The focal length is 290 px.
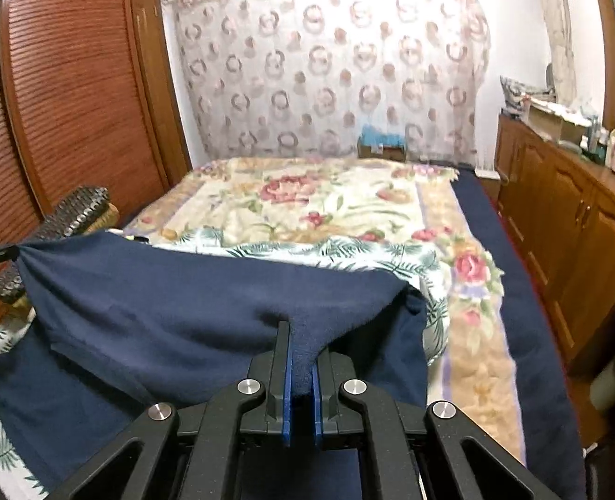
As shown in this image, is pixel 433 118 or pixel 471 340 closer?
pixel 471 340

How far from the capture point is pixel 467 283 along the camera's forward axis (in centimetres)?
73.6

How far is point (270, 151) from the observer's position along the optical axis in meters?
2.242

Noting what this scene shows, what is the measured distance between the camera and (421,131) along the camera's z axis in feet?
6.190

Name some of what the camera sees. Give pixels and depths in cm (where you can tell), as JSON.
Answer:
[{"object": "garment", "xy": [190, 294]}, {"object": "floral blanket", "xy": [316, 205], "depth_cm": 117.5}, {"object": "leaf-print sheet", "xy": [302, 247]}, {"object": "slatted wooden wardrobe", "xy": [68, 93]}, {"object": "wooden cabinet", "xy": [583, 238]}]

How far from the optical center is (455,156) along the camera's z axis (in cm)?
191.0

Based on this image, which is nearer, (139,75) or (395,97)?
(139,75)

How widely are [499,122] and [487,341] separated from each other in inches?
74.41

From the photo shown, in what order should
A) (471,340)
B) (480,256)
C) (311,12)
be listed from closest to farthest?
(471,340) < (480,256) < (311,12)

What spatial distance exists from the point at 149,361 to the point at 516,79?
2494 millimetres

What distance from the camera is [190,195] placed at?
1335mm

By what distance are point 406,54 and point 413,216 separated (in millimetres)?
1355

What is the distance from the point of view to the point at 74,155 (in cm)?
82.5

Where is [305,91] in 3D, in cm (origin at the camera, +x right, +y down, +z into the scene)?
(-1.0, -116.8, 190.8)

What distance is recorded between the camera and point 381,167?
4.659 ft

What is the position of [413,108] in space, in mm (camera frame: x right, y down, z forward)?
(768, -1020, 1806)

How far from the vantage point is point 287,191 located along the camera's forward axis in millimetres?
1306

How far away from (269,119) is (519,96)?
1.871 metres
